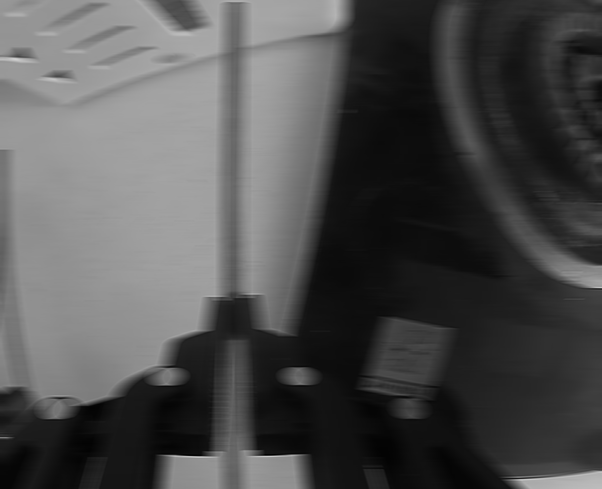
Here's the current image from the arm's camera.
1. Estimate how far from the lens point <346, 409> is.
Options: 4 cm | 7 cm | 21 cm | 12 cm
7 cm
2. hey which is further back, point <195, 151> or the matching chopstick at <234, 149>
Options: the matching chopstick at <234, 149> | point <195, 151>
point <195, 151>
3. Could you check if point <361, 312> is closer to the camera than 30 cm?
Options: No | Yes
Yes
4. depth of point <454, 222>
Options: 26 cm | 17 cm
17 cm
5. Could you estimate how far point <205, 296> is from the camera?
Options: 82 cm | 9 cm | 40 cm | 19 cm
19 cm
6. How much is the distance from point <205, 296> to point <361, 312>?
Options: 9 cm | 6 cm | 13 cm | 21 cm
9 cm
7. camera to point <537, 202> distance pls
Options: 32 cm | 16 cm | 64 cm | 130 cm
16 cm
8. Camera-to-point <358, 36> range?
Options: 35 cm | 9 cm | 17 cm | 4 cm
17 cm
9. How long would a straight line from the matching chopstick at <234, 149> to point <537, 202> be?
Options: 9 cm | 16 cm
16 cm
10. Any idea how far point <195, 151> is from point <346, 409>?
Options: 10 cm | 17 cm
17 cm
